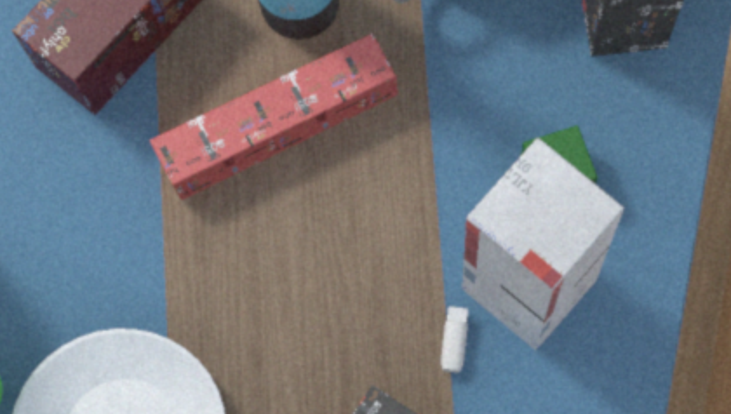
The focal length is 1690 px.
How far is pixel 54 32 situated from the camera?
4.017 feet

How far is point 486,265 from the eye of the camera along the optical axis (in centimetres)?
111.8

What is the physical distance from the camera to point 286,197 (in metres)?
1.26

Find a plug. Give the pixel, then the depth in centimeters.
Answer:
[455,340], 121.1 centimeters

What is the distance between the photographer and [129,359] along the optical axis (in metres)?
1.22

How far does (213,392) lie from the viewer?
120.1 centimetres

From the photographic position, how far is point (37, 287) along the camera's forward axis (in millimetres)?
1252
